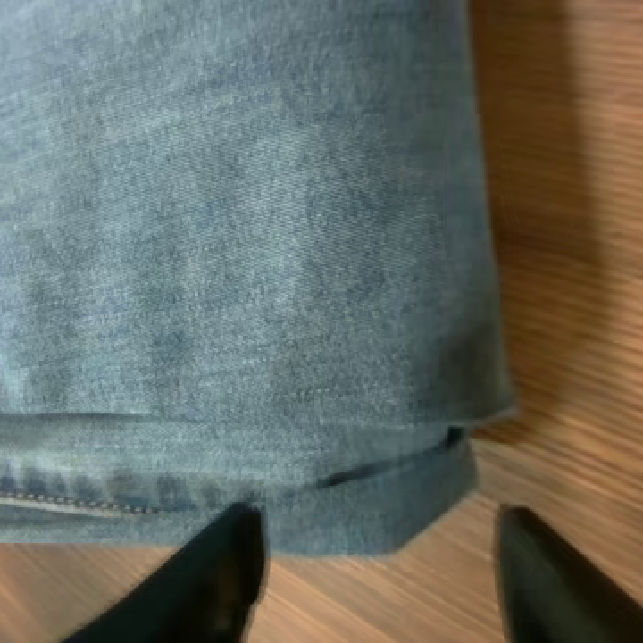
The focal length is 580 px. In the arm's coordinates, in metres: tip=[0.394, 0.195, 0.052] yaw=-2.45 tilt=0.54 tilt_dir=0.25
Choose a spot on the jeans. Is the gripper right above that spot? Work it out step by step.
Jeans: pixel (158, 324)
Spot straight below the gripper: (497, 411)
Offset right in the image ≈ -0.075 m
Offset up in the image ≈ 0.023 m
Image right, in the arm's axes = (cos(yaw), sin(yaw)) = (cos(-2.45), sin(-2.45)) = (-0.770, -0.638)
Image up, in the arm's axes = (-sin(yaw), cos(yaw)) = (0.638, -0.770)
Move = offset right × image right + offset up × image up = -0.075 × (-0.770, -0.638) + 0.023 × (0.638, -0.770) = (0.072, 0.030) m
Goal = tip + move = (0.394, 0.195) + (0.072, 0.030) = (0.466, 0.225) m
Distance to move = √(0.072² + 0.030²) = 0.078 m
Lined up (within 0.02 m)? 0.078 ≥ 0.02, so no
